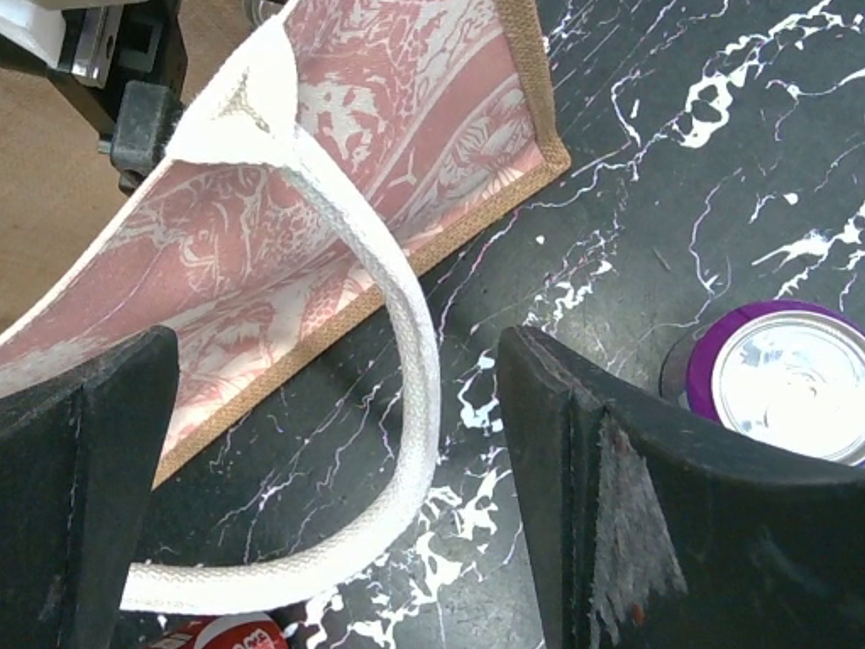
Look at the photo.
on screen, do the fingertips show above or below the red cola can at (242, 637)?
Above
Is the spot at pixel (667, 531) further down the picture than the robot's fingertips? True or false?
True
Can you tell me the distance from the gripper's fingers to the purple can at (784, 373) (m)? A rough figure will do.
Roughly 0.17 m
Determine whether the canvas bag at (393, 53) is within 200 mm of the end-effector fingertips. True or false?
True
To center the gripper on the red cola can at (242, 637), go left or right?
Left
